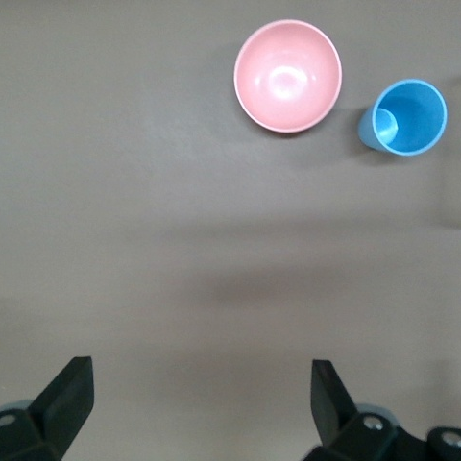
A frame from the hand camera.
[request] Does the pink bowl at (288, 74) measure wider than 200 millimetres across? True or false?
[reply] false
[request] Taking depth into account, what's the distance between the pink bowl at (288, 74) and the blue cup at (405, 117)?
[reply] They're about 167 millimetres apart.
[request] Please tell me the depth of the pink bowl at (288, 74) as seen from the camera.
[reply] It's roughly 506 millimetres from the lens.
